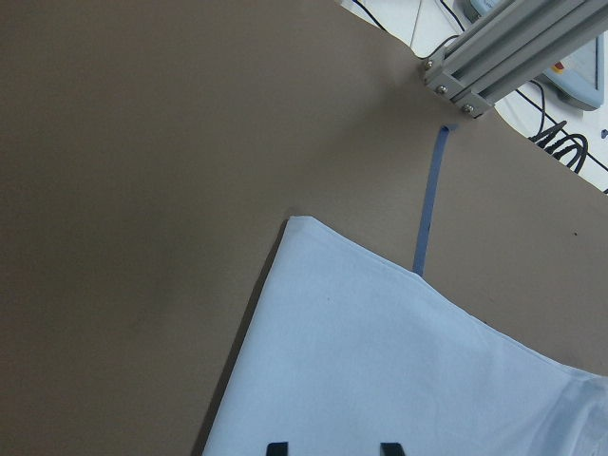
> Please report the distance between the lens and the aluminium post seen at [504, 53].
13.7 inches or so.
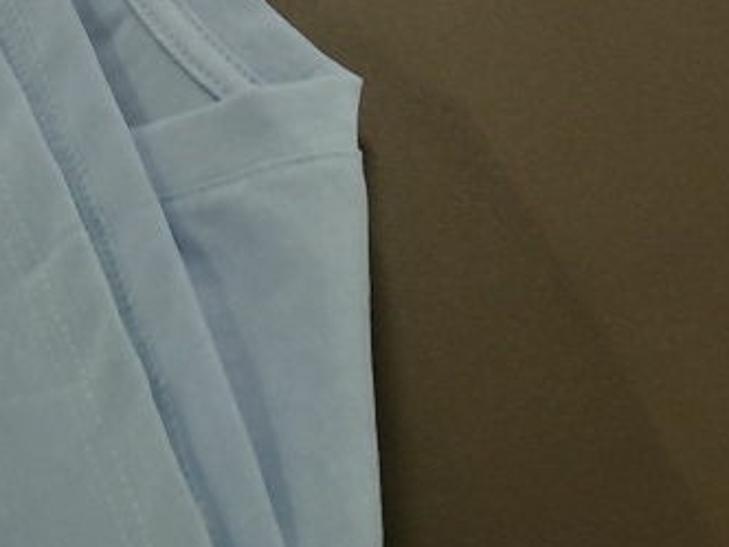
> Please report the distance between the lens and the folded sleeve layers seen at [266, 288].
8.4 inches or so.
